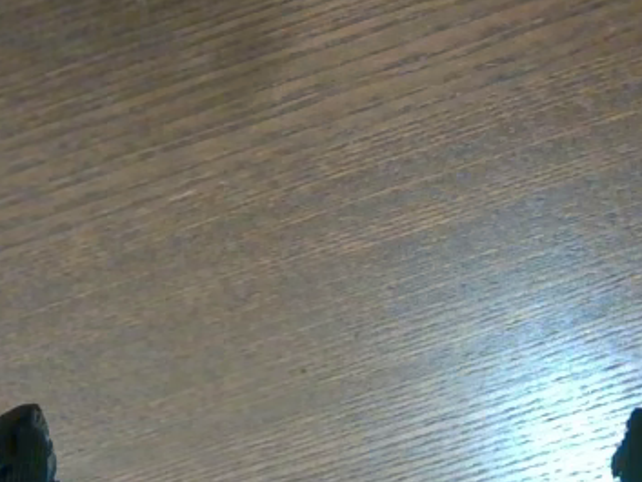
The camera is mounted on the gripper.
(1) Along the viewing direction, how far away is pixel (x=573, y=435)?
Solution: about 205 mm
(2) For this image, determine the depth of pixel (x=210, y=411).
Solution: about 200 mm
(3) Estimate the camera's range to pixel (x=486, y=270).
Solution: about 192 mm
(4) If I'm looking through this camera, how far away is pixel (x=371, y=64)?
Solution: about 177 mm
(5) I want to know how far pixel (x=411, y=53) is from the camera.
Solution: about 177 mm
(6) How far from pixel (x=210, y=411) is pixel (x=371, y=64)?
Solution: about 125 mm
